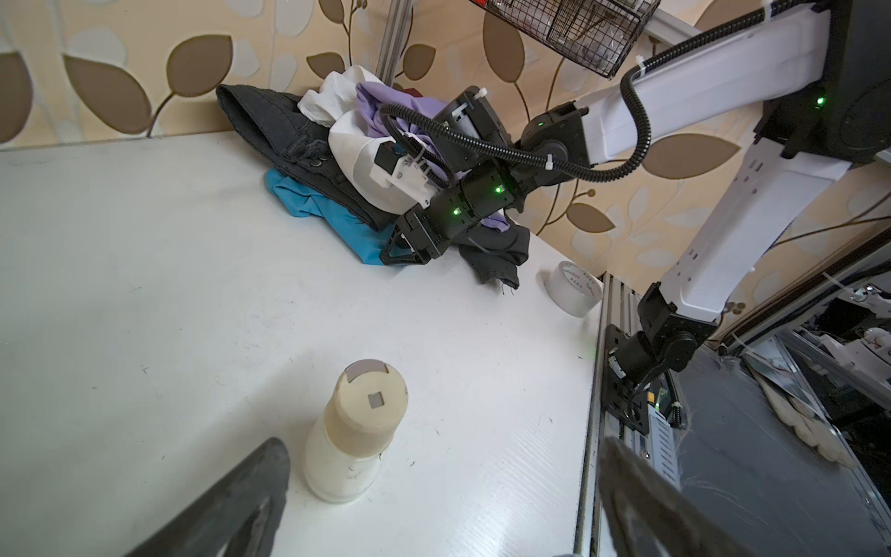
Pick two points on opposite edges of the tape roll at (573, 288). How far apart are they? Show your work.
Real size ~ 9.3 cm
Edges: (551, 274), (595, 305)
Size in the image = sqrt((595 - 551)**2 + (305 - 274)**2) = 54 px
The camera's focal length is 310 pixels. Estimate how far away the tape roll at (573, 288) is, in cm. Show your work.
Distance = focal length * real size / size in the image = 310 * 9.3 / 54 = 53.4 cm
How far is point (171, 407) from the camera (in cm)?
24.5
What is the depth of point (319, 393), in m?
0.298
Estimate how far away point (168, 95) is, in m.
0.454
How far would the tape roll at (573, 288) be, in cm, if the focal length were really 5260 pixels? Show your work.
Distance = focal length * real size / size in the image = 5260 * 9.3 / 54 = 905.9 cm
